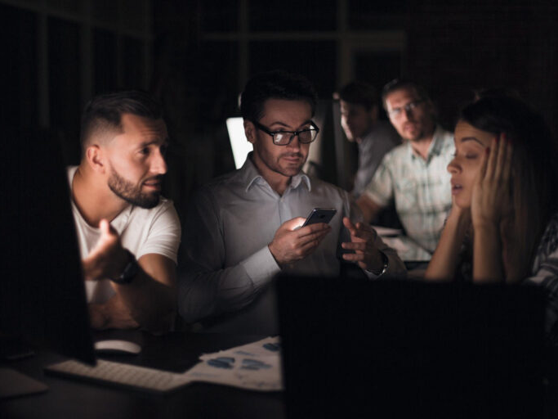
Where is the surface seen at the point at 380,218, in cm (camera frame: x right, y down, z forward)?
(61, 5, 397)

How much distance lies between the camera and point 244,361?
1.47m

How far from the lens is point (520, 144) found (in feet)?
6.75

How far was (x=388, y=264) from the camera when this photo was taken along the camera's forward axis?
87.2 inches

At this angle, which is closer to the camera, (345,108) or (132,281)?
(132,281)

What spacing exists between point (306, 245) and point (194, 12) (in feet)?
20.5

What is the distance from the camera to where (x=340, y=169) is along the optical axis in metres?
2.49

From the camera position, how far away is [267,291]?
6.97 feet

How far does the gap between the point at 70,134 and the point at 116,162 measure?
11.7 ft

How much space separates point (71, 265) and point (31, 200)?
0.49ft

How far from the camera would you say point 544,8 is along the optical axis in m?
5.96

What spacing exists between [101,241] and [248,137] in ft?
2.46

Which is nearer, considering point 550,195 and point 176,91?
point 550,195

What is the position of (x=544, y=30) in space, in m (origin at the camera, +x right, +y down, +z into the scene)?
(2.40, -1.61, 5.99)

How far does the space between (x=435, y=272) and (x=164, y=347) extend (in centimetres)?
107

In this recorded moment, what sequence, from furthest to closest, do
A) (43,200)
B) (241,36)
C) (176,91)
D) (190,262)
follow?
(241,36) > (176,91) > (190,262) > (43,200)

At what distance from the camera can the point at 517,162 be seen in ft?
6.71

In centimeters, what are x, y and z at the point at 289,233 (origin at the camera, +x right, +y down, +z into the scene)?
(3, 7, 199)

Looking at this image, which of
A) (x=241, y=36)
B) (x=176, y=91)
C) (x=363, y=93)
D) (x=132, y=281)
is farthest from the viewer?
(x=241, y=36)

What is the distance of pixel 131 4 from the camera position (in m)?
7.15

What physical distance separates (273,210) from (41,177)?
1106mm

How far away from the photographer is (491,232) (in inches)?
82.0

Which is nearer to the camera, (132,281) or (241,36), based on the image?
(132,281)
